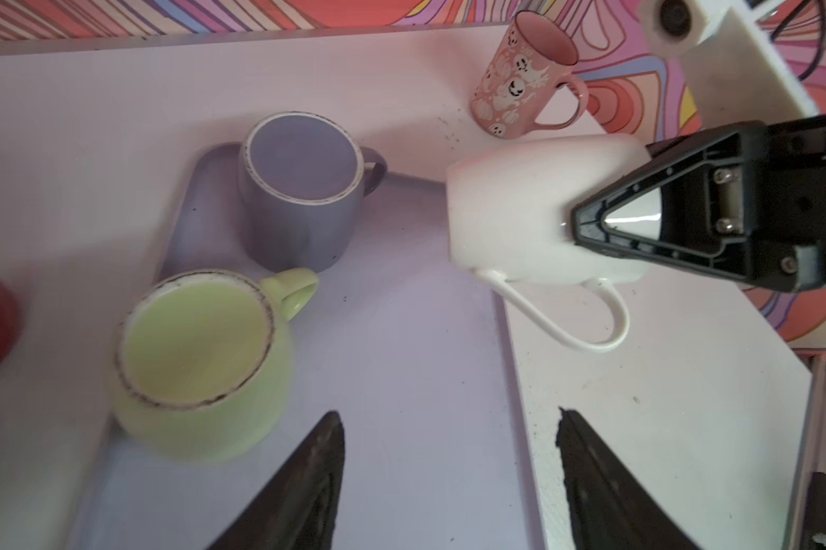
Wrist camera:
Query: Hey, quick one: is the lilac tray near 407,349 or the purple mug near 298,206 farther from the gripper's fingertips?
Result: lilac tray
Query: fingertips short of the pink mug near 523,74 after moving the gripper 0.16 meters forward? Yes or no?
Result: Yes.
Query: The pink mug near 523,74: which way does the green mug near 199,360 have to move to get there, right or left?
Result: right
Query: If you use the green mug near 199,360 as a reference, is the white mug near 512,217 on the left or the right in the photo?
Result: right
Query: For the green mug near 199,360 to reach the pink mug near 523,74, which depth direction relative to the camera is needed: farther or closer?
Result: farther
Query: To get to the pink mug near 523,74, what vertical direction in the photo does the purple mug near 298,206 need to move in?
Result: up
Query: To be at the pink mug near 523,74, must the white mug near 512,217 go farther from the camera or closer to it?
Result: farther
